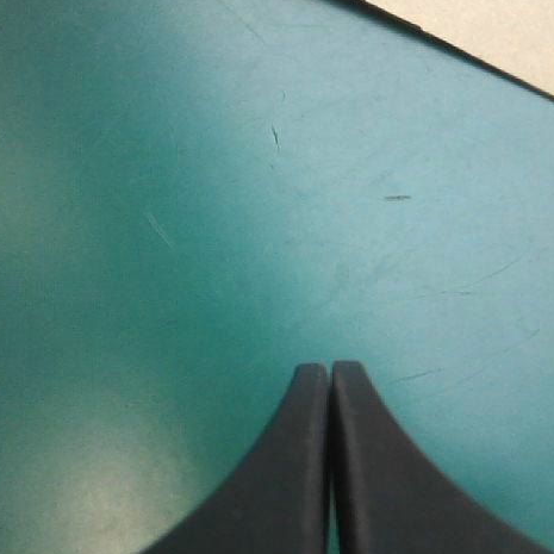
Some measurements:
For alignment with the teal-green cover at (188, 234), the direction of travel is left.
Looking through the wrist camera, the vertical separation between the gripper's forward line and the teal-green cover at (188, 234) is 0.1 centimetres up.
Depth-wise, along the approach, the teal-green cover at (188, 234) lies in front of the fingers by 10.5 centimetres.
